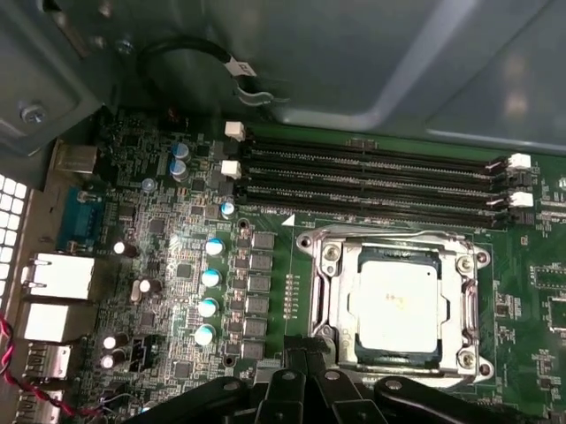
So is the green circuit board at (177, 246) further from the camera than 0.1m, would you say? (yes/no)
Yes.
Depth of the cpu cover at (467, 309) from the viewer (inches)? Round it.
7in.
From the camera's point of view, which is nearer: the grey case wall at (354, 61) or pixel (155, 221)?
The grey case wall at (354, 61).
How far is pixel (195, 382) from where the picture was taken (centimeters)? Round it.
16cm.
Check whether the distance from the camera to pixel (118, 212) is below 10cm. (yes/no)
No.
